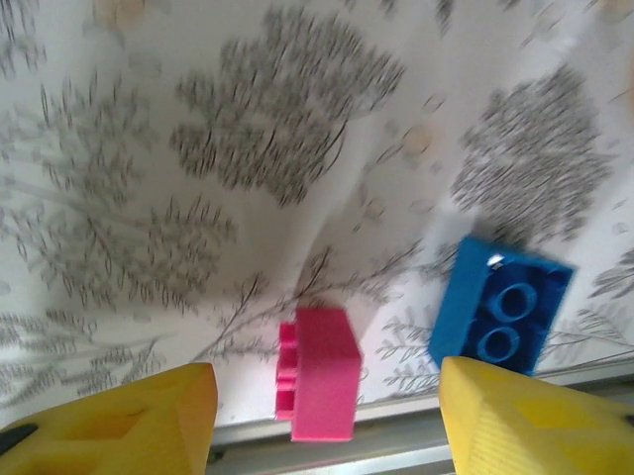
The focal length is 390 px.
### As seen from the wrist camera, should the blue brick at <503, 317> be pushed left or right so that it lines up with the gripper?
left

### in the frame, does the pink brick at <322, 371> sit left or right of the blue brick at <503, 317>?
left

